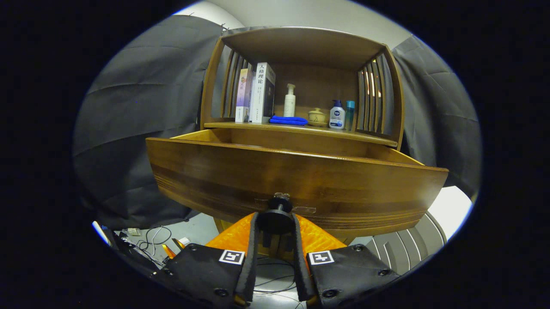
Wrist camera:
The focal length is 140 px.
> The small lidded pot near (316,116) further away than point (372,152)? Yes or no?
yes
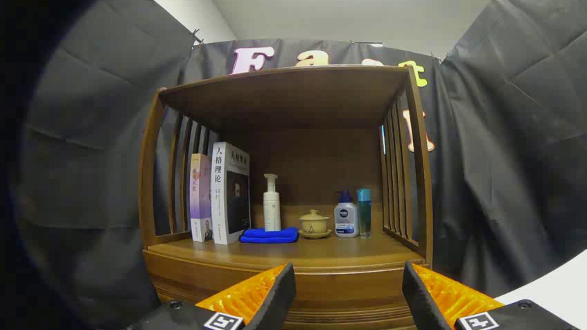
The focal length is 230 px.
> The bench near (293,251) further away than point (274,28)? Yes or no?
no
